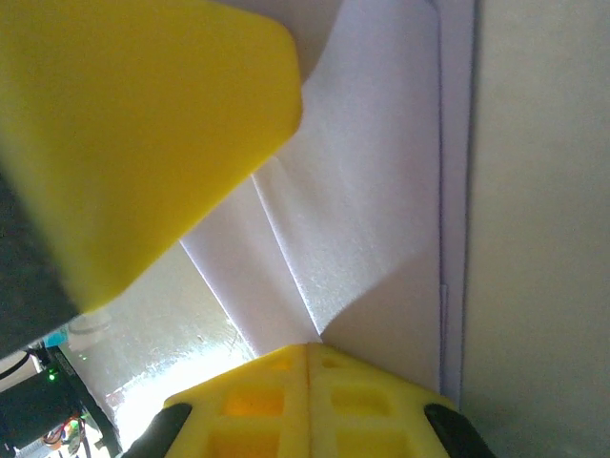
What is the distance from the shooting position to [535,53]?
0.147 feet

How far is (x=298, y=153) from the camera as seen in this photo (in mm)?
75

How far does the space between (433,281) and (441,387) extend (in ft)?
0.075

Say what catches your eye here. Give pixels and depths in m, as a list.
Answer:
- lavender paper [382,191]: 0.066 m

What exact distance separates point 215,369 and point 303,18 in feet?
0.405

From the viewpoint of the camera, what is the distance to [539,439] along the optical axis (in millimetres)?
61

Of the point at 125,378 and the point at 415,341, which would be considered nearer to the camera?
the point at 415,341

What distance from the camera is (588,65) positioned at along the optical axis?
0.042 meters

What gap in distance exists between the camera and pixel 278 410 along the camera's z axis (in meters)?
0.072

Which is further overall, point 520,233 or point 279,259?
point 279,259

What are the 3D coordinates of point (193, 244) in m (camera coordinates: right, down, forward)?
(-0.035, 0.005, 0.118)

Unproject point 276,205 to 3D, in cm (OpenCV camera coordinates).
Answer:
(-0.6, -0.5, 8.5)

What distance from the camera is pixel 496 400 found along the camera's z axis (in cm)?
6.4

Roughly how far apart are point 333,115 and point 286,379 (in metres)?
0.051

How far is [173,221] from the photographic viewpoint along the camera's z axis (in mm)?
45

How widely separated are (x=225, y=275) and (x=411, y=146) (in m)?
0.070

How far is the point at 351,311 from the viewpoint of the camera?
81mm

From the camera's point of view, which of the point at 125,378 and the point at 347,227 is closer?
the point at 347,227
